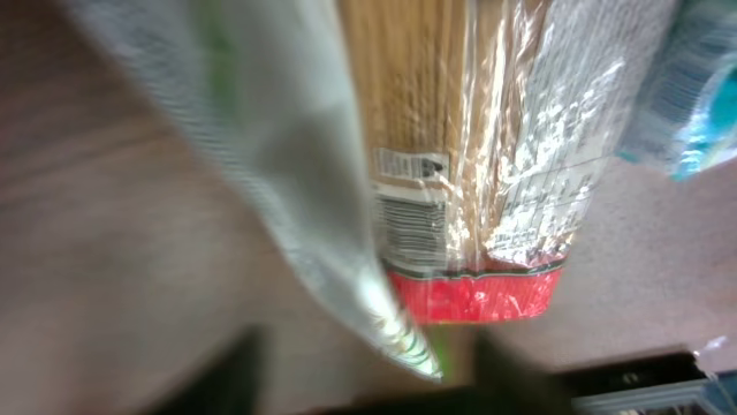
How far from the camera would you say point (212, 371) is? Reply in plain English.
Measured from the camera, point (212, 371) is 6.8 cm away.
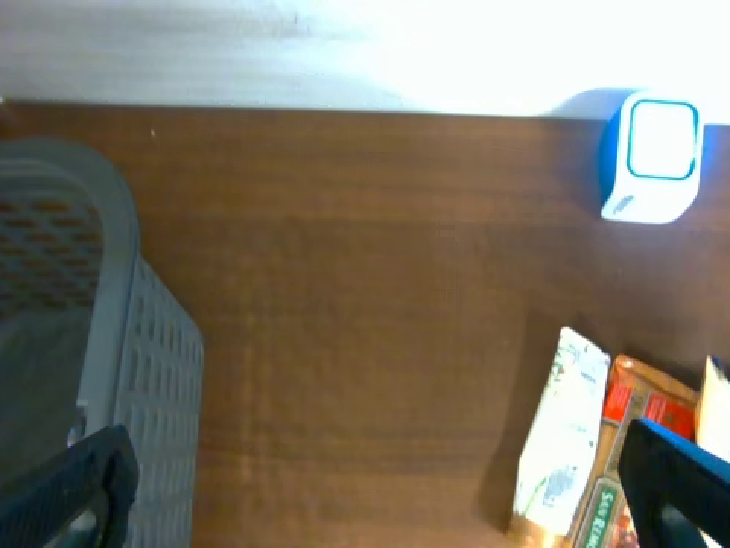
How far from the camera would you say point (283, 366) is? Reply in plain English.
Measured from the camera, point (283, 366) is 53.8 cm away.
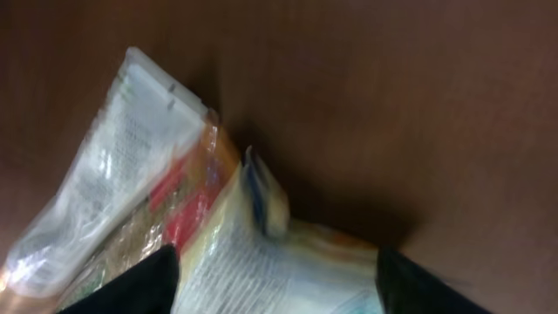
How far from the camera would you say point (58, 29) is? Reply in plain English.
Measured from the camera, point (58, 29) is 20.6 cm away.
